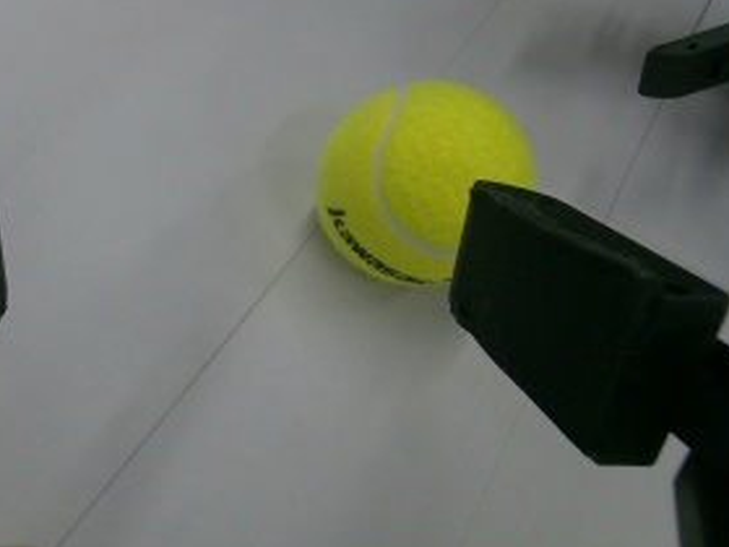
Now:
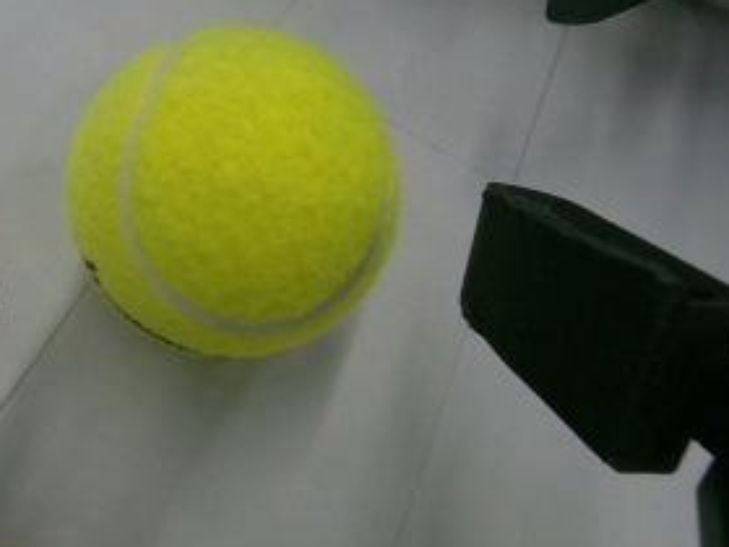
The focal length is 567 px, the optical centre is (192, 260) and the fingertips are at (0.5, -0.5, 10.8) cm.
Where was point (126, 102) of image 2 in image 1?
[377, 118]
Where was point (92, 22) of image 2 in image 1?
[301, 76]
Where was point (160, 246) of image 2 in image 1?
[397, 196]
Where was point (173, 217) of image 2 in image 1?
[408, 179]
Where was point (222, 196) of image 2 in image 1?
[439, 169]
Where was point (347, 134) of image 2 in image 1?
[510, 143]
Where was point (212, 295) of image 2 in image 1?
[424, 226]
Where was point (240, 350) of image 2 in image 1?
[429, 270]
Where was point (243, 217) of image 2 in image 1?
[450, 182]
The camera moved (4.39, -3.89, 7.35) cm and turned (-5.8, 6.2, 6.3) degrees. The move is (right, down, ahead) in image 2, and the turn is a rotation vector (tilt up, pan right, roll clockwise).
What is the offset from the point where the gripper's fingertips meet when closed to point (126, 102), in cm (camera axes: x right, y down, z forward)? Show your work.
Same point in image 1: (377, 118)
Lens distortion: small
With the camera's turn undone = (377, 118) rotated by (5.8, -6.2, -6.3) degrees = (296, 44)
Disparity in x = 296 - 126 = 170 px
Pixels from centre = 296 - 192 = 104 px
Depth = (focal length × move right - pixels from centre × move ahead) / disparity = (567 × 4.39 - 104 × 7.35) / 170 = (2489.13 - 764.4) / 170 = 1724.73 / 170 = 10.1 cm
Right of the camera = (x - centre x) × depth / focal length = (126 - 192) × 10.1 / 567 = -1.2 cm
Down from the camera = (y - centre y) × depth / focal length = (102 - 260) × 10.1 / 567 = -2.8 cm
From the fingertips = (right, down, depth) - fingertips = (-1.2, -2.8, 10.1) - (0.5, -0.5, 10.8) = (-1.7, -2.3, -0.7) cm
If I closed now, would that point be between the fingertips? no
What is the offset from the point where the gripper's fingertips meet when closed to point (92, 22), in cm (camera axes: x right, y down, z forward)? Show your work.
Same point in image 1: (301, 76)
Lens distortion: small
With the camera's turn undone = (301, 76) rotated by (5.8, -6.2, -6.3) degrees = (217, 5)
Disparity in x = 217 - 92 = 125 px
Pixels from centre = 217 - 192 = 25 px
Depth = (focal length × move right - pixels from centre × move ahead) / disparity = (567 × 4.39 - 25 × 7.35) / 125 = (2489.13 - 183.75) / 125 = 2305.38 / 125 = 18.4 cm
Right of the camera = (x - centre x) × depth / focal length = (92 - 192) × 18.4 / 567 = -3.2 cm
Down from the camera = (y - centre y) × depth / focal length = (22 - 260) × 18.4 / 567 = -7.7 cm
From the fingertips = (right, down, depth) - fingertips = (-3.2, -7.7, 18.4) - (0.5, -0.5, 10.8) = (-3.7, -7.2, 7.6) cm
If I closed now, would that point be between the fingertips? no
